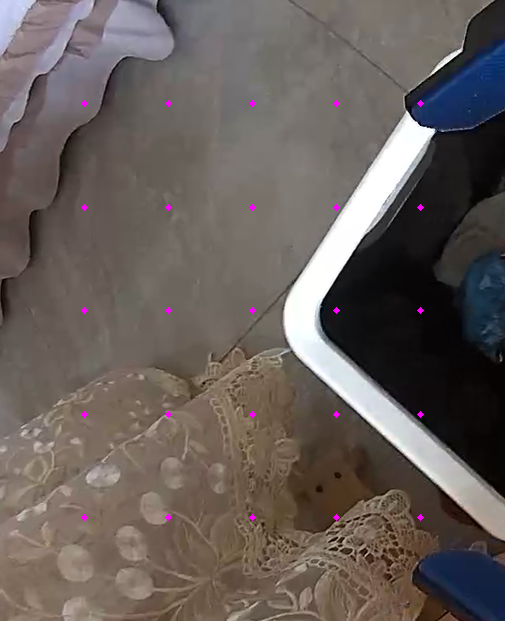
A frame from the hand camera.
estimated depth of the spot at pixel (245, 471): 414 mm
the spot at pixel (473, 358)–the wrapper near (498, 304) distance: 54 mm
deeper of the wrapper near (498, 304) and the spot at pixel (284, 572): The wrapper near (498, 304)
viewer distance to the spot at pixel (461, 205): 399 mm
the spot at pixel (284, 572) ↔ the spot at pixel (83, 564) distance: 132 mm
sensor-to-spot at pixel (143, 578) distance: 294 mm
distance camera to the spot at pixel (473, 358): 402 mm
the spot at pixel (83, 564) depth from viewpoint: 280 mm
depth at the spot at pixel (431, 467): 271 mm
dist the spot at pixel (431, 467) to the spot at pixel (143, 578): 189 mm
